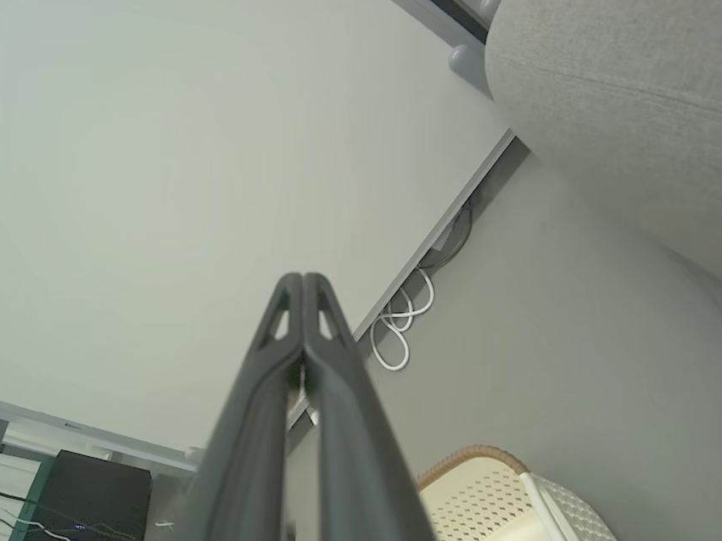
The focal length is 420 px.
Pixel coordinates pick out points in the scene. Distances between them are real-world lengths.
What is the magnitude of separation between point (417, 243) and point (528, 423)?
1.133 feet

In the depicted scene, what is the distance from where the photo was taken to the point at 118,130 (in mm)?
552

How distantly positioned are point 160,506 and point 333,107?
1.828 meters

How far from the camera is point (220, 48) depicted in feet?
1.771

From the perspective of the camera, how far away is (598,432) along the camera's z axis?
0.501 meters

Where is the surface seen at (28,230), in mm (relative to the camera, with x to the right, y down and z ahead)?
(-521, -63, 582)

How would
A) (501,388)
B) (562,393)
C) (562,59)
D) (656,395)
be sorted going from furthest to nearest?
1. (501,388)
2. (562,393)
3. (656,395)
4. (562,59)

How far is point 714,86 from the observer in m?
0.191

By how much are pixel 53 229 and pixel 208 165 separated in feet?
0.877

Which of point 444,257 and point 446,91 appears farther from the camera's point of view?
point 444,257

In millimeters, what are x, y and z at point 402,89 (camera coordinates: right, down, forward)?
(62, -275, 635)

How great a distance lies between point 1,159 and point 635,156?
2.401 feet

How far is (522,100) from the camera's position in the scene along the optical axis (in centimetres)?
34.3

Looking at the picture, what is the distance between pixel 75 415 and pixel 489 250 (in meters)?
0.870

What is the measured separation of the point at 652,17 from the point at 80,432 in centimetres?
104.3

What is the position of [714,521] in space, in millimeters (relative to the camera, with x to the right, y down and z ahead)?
(314, 223, 390)

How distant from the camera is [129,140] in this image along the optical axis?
0.561 meters

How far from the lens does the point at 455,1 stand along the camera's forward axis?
60.3 cm

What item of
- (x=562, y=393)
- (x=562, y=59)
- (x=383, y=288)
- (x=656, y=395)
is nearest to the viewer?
(x=562, y=59)

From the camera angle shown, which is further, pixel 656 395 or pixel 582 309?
pixel 582 309

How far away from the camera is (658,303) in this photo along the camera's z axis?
1.662 ft

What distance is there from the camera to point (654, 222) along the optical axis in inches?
12.22
